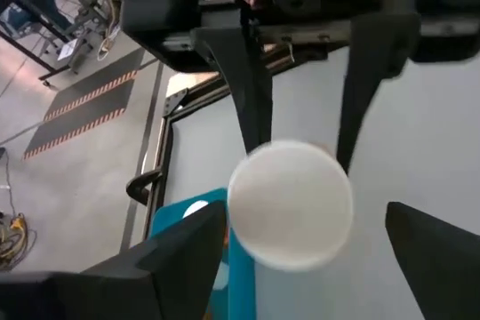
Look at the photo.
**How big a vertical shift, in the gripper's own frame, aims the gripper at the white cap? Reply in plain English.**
In the gripper's own frame, the white cap's up/down displacement from the approach line is 9 mm up.

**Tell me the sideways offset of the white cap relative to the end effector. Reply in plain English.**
The side offset from the fingertips to the white cap works out to 6 mm left.

